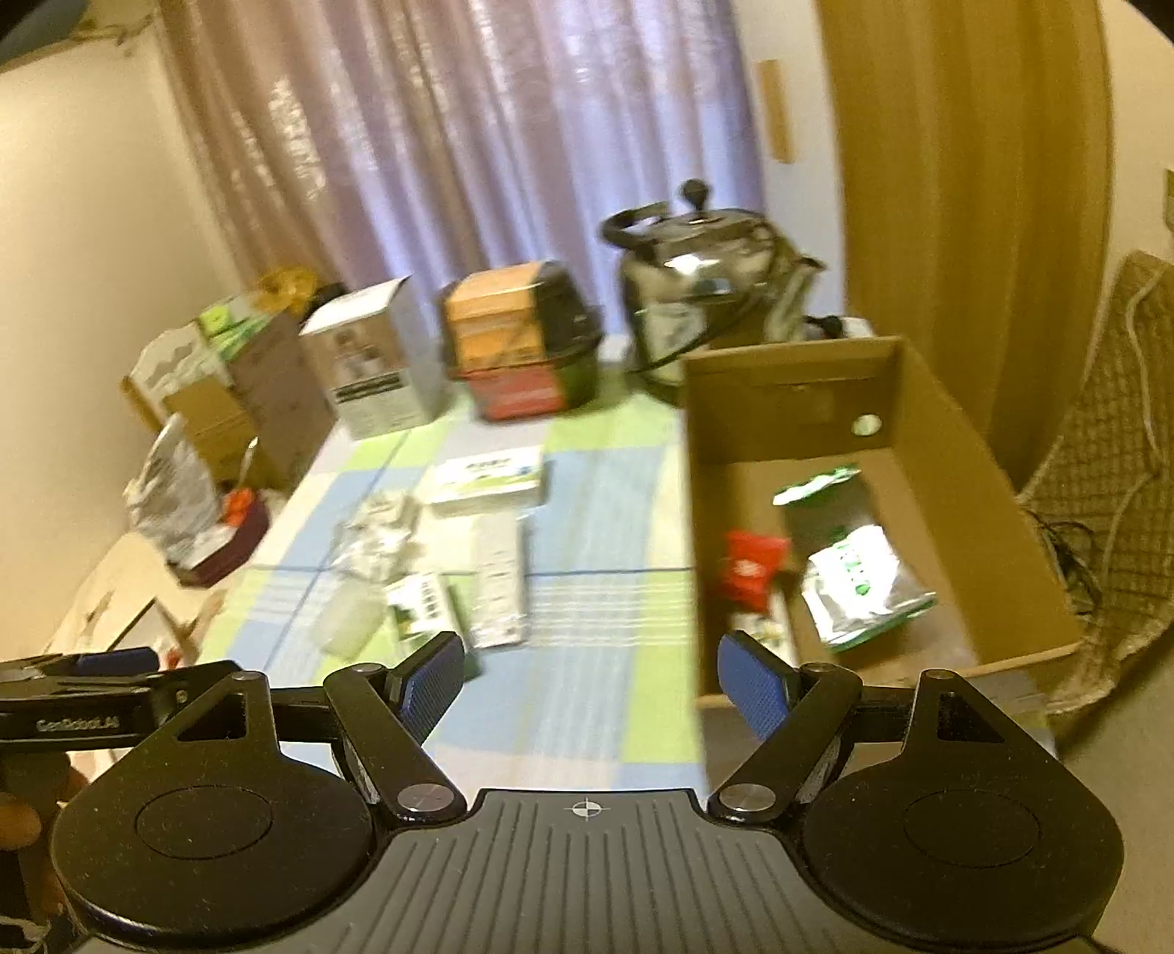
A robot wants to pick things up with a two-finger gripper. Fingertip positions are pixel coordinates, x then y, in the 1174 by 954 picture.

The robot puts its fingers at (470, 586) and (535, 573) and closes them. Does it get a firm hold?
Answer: Yes

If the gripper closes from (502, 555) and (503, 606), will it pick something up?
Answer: No

